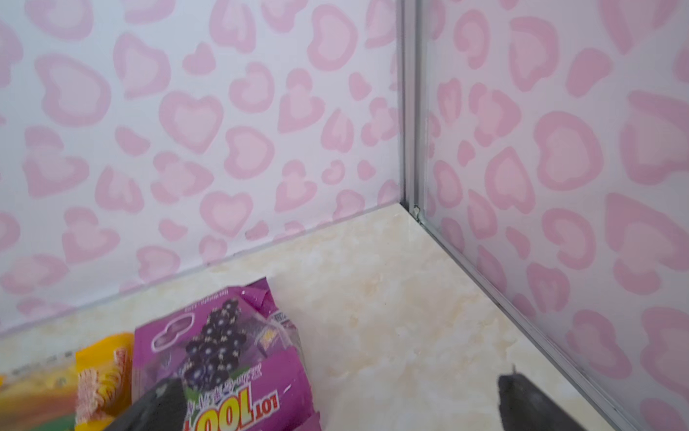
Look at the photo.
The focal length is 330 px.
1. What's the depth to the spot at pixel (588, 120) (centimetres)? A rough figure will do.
28 cm
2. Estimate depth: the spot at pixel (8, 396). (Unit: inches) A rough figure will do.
10 in
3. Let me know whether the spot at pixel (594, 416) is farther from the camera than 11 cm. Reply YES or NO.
YES
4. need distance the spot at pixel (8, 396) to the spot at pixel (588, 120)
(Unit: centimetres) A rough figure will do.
52 cm
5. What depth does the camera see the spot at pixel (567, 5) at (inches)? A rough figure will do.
10 in
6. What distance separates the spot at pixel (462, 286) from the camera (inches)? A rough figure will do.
16 in
